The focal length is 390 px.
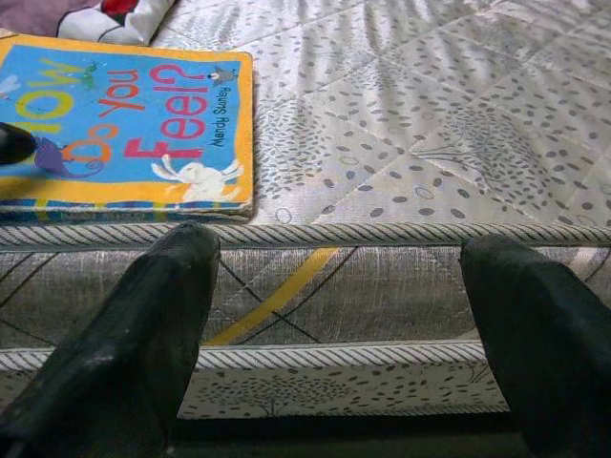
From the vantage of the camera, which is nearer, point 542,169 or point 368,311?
point 368,311

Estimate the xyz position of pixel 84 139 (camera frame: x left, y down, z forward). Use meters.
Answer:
(0.135, -0.053, 0.237)

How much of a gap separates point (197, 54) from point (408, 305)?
251mm

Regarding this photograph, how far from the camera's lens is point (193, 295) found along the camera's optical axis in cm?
7.9

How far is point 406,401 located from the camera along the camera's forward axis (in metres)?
0.307

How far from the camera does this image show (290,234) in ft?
0.692

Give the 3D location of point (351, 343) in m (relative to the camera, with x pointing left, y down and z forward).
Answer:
(-0.028, 0.071, 0.236)

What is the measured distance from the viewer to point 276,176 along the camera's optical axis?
0.241 m

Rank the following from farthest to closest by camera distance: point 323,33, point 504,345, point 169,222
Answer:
1. point 323,33
2. point 169,222
3. point 504,345

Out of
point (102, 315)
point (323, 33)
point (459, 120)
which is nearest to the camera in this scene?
point (102, 315)

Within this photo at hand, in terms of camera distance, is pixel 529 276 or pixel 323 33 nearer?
pixel 529 276

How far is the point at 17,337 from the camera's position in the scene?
21.5cm

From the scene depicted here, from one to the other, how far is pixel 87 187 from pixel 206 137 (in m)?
0.076

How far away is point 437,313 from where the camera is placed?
225 millimetres

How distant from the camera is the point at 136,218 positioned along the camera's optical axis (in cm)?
21.0

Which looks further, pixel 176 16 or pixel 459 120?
pixel 176 16

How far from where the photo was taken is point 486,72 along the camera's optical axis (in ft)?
1.159

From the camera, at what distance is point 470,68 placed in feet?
1.167

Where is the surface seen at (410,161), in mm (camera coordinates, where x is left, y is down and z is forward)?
(-70, -43, 258)

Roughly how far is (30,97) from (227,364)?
0.214 meters

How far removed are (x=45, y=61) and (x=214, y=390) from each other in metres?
0.263

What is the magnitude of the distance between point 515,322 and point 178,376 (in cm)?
6.6

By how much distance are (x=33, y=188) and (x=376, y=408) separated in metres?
0.290
